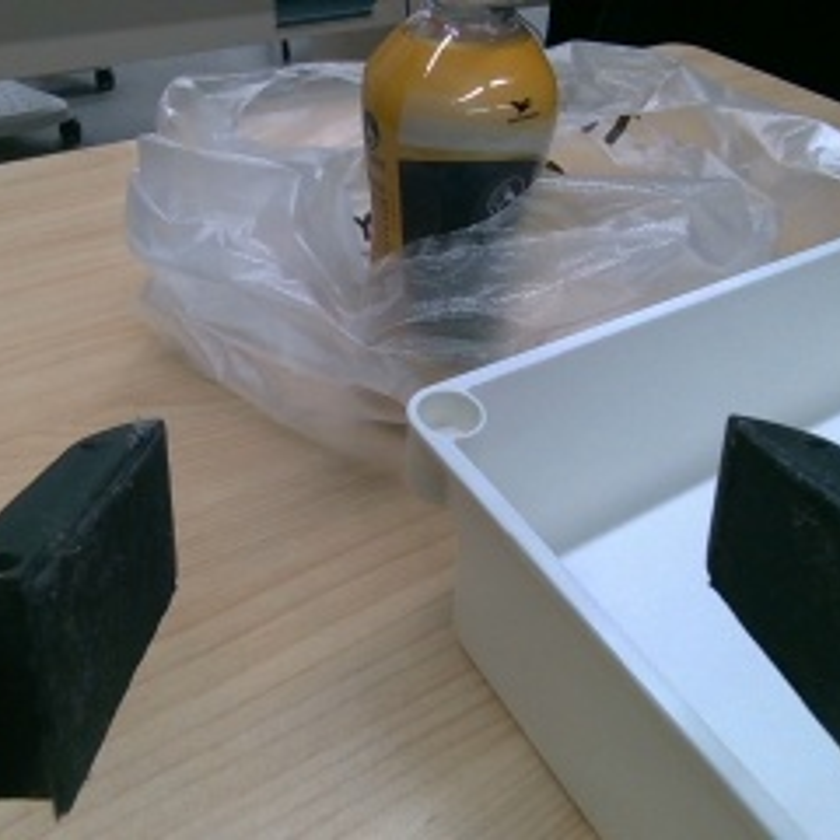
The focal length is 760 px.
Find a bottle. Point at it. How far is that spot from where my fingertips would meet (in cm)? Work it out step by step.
Where the fingertips would meet: at (429, 470), depth ≈ 11.4 cm
Bottle: at (460, 127), depth ≈ 20.7 cm
Forward = object depth − fingertip depth = 20.7 − 11.4 = 9.3 cm
Right of the fingertips ≈ 1.6 cm
Down from the fingertips ≈ -8.7 cm
Straight-line distance = √(forward² + right² + down²) = √(9.3² + 1.6² + (-8.7)²) = 12.8 cm
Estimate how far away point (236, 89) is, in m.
0.334
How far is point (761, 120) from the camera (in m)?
0.344
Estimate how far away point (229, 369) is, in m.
0.260
